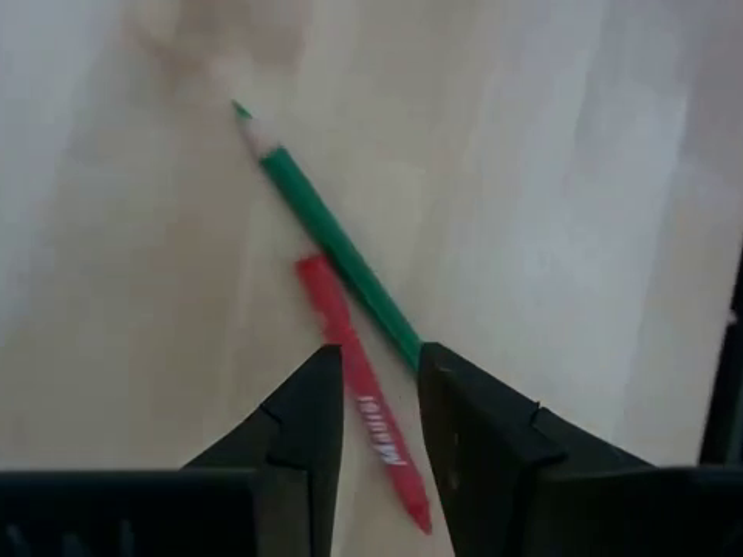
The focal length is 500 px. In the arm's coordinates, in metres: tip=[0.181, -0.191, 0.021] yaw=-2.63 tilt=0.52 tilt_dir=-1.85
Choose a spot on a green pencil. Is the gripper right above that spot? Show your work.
Green pencil: pixel (327, 232)
Going straight down, the gripper lands at: (323, 352)
Error right in the picture: about -0.001 m
Error up in the picture: about 0.034 m
Picture right, in the arm's axes = (cos(yaw), sin(yaw)) = (cos(-2.63), sin(-2.63)) = (-0.872, -0.490)
Picture up, in the arm's axes = (-sin(yaw), cos(yaw)) = (0.490, -0.872)
Move = error right * picture right + error up * picture up = -0.001 * (-0.872, -0.490) + 0.034 * (0.490, -0.872) = (0.018, -0.029) m
Target = tip + move = (0.181, -0.191) + (0.018, -0.029) = (0.199, -0.220) m
Length of the move = sqrt(0.018^2 + (-0.029)^2) = 0.034 m
Lined up (within 0.02 m)? 0.034 >= 0.02, so no
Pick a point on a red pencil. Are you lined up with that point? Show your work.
Red pencil: pixel (364, 404)
Going straight down, the gripper lands at: (323, 352)
Error right in the picture: about 0.012 m
Error up in the picture: about -0.015 m
Picture right, in the arm's axes = (cos(yaw), sin(yaw)) = (cos(-2.63), sin(-2.63)) = (-0.872, -0.490)
Picture up, in the arm's axes = (-sin(yaw), cos(yaw)) = (0.490, -0.872)
Move = error right * picture right + error up * picture up = 0.012 * (-0.872, -0.490) + (-0.015) * (0.490, -0.872) = (-0.018, 0.007) m
Target = tip + move = (0.181, -0.191) + (-0.018, 0.007) = (0.163, -0.184) m
Length of the move = sqrt((-0.018)^2 + 0.007^2) = 0.019 m
Lined up (within 0.02 m)? 0.019 < 0.02, so yes
